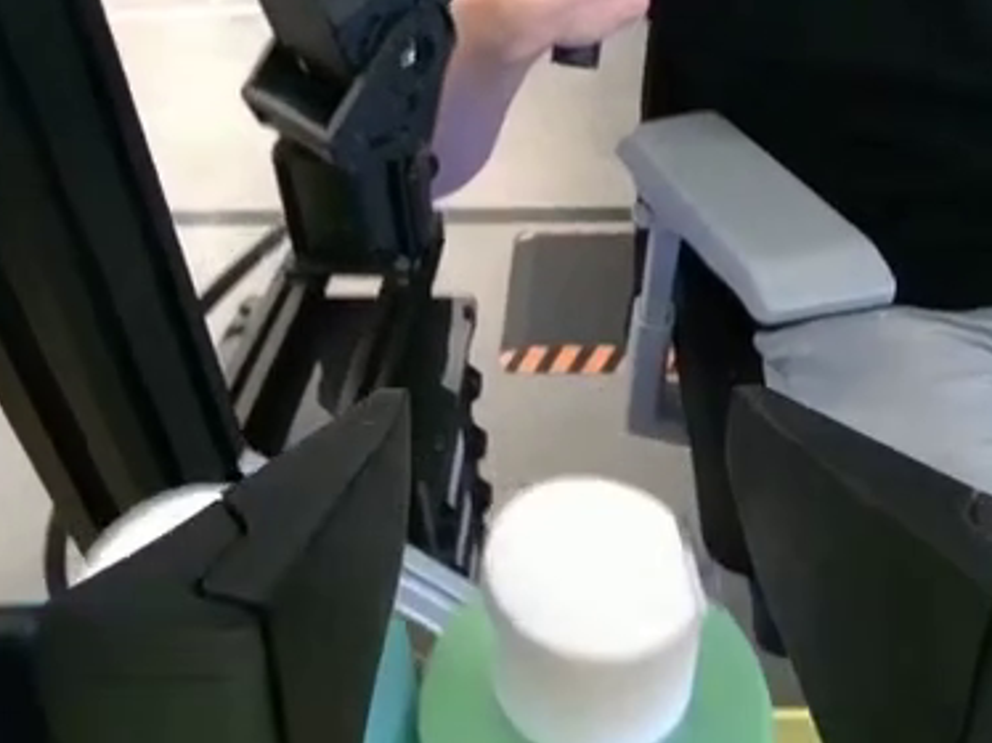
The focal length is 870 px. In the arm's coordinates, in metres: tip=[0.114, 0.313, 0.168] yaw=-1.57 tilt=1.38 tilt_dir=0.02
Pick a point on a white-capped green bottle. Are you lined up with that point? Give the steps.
White-capped green bottle: pixel (592, 638)
Where the gripper would land if lowered straight down: (594, 494)
Offset right in the image ≈ -0.002 m
Offset up in the image ≈ -0.020 m
Image right, in the arm's axes = (cos(yaw), sin(yaw)) = (cos(-1.57), sin(-1.57)) = (0.001, -1.000)
Image up, in the arm's axes = (-sin(yaw), cos(yaw)) = (1.000, 0.001)
Move = offset right · image right + offset up · image up = -0.002 · (0.001, -1.000) + (-0.020) · (1.000, 0.001) = (-0.020, 0.002) m
Target = tip + move = (0.114, 0.313) + (-0.020, 0.002) = (0.094, 0.315) m
Length of the move = √((-0.020)² + 0.002²) = 0.02010 m
Lined up (within 0.02 m)? 0.02010 ≥ 0.02, so no
